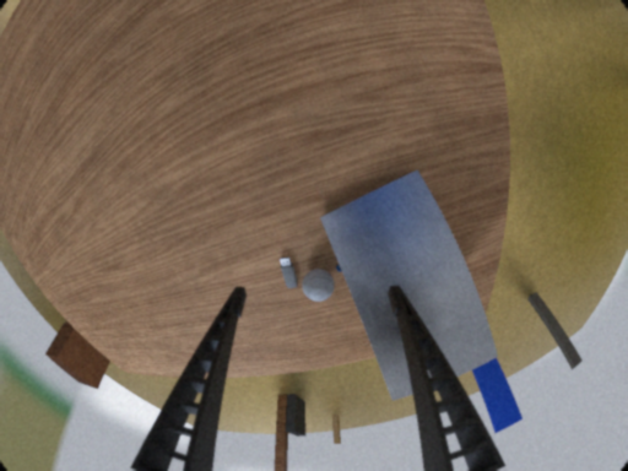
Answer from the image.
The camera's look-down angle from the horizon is 57 deg.
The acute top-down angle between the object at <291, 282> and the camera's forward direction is 7 deg.
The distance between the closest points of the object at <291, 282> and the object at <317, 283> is 1.1 cm.
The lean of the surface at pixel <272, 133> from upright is 90 deg.
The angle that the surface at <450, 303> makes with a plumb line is 43 deg.
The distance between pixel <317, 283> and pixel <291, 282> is 4.8 cm.
